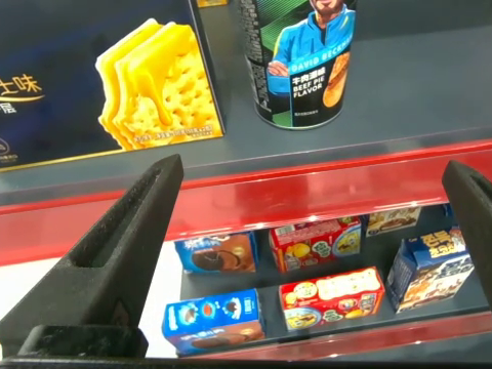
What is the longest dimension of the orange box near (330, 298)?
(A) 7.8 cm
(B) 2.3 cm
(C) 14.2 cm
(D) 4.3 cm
C

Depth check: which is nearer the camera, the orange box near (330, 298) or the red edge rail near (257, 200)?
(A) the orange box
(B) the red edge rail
B

